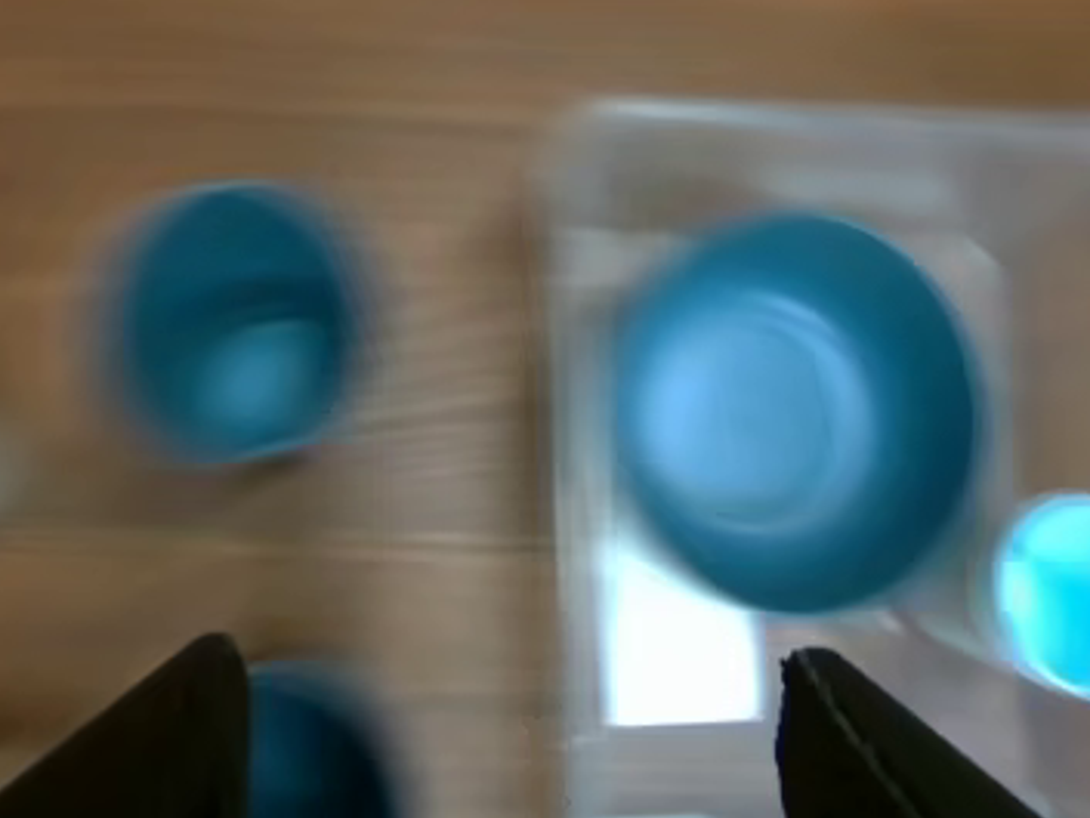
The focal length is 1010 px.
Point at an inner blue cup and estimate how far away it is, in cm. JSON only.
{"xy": [798, 384], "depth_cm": 48.4}
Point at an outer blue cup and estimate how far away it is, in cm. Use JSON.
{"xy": [233, 307], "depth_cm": 41.2}
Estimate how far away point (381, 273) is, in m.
0.502
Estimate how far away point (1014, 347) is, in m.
0.535
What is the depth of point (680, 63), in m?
0.545
